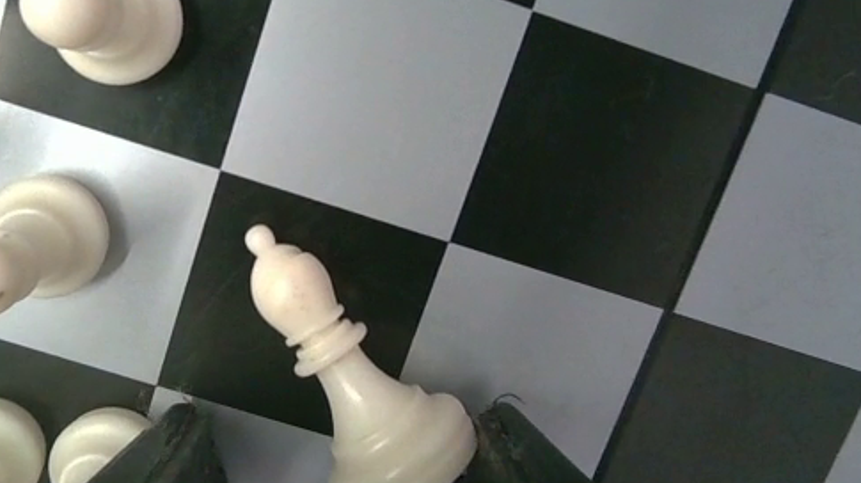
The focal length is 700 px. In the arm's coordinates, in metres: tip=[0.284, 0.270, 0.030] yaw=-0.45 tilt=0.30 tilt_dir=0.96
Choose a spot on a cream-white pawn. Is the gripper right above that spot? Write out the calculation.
Cream-white pawn: pixel (105, 6)
Spot straight below the gripper: (340, 438)
Offset right in the picture: about -0.023 m
Offset up in the picture: about 0.055 m
Picture right, in the arm's axes = (cos(yaw), sin(yaw)) = (cos(-0.45), sin(-0.45)) = (0.900, -0.435)
Picture up, in the arm's axes = (-sin(yaw), cos(yaw)) = (0.435, 0.900)
Move = offset right * picture right + offset up * picture up = -0.023 * (0.900, -0.435) + 0.055 * (0.435, 0.900) = (0.003, 0.060) m
Target = tip + move = (0.284, 0.270) + (0.003, 0.060) = (0.287, 0.330) m
Distance to move = sqrt(0.003^2 + 0.060^2) = 0.060 m
Lined up (within 0.02 m)? 0.060 >= 0.02, so no
